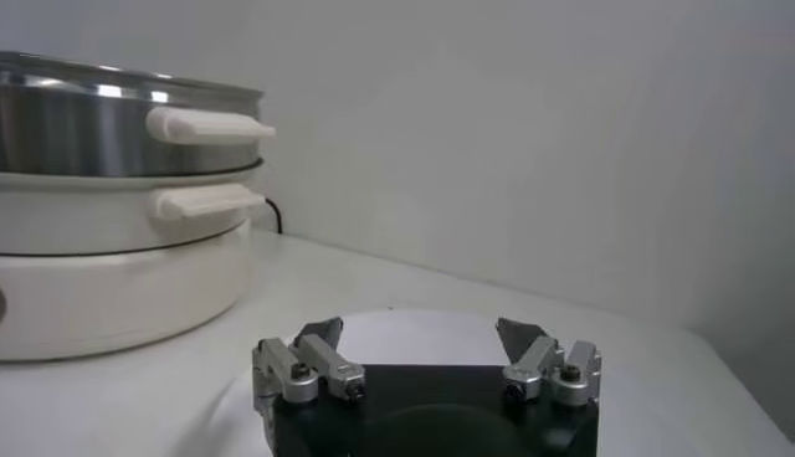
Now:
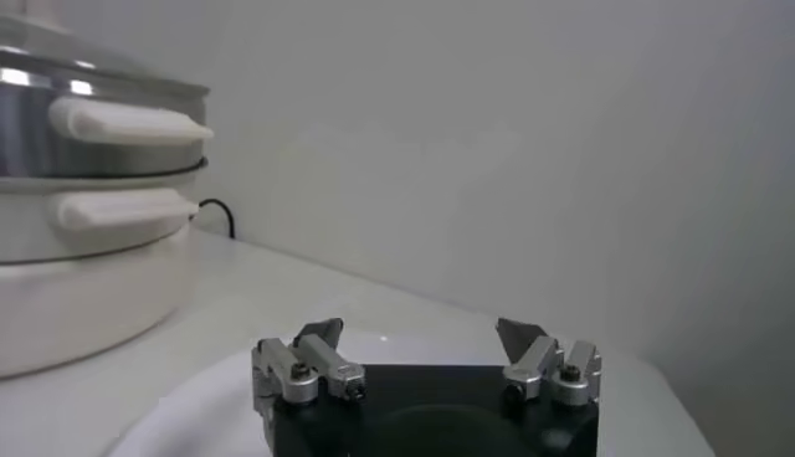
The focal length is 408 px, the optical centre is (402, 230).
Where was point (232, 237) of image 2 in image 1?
[281, 233]
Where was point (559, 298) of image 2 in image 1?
[598, 273]
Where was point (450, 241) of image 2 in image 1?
[488, 224]
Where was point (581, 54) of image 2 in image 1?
[609, 33]
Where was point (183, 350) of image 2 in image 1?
[255, 329]
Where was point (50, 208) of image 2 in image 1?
[148, 202]
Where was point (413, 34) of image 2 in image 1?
[442, 28]
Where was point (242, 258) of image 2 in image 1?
[293, 251]
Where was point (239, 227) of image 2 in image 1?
[286, 224]
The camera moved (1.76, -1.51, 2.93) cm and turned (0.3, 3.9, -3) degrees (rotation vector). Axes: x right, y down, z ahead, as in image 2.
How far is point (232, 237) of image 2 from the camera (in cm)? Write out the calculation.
In image 1: (281, 233)
Lens distortion: small
With the camera's turn undone = (281, 233) rotated by (-0.3, -3.9, 3) degrees = (250, 228)
Parallax in x = 250 - 232 = 18 px
Pixels from centre = 250 - 402 = -152 px
Depth = (focal length × move right - pixels from centre × move ahead) / parallax = (408 × 1.76 - (-152) × 2.93) / 18 = (718.08 - (-445.36)) / 18 = 1163.44 / 18 = 64.6 cm
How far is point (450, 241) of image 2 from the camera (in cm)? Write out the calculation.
In image 1: (488, 224)
Lens distortion: small
With the camera's turn undone = (488, 224) rotated by (-0.3, -3.9, 3) degrees = (460, 230)
Parallax in y = 230 - 241 = -11 px
Pixels from centre = 230 - 230 = 0 px
Depth = (focal length × move down - pixels from centre × move ahead) / parallax = (408 × (-1.51) - 0 × 2.93) / (-11) = (-616.08 - 0) / (-11) = -616.08 / (-11) = 56.0 cm
